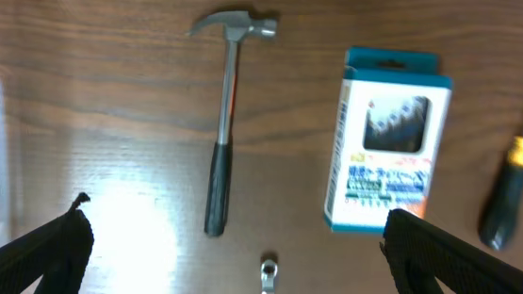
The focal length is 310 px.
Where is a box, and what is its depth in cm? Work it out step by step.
Position in the image: (395, 94)
Edges: (376, 231), (401, 52)
Apparent size = √((401 − 376)² + (231 − 52)²) = 181 px
True size ≈ 14.7 cm
Depth = focal length × true size / apparent size = 310 × 14.7 / 181 = 25.2 cm
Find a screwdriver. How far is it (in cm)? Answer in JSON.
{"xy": [499, 213], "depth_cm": 25.9}
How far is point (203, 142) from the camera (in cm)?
25.4
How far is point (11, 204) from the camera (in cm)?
25.5
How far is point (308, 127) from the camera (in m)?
0.26
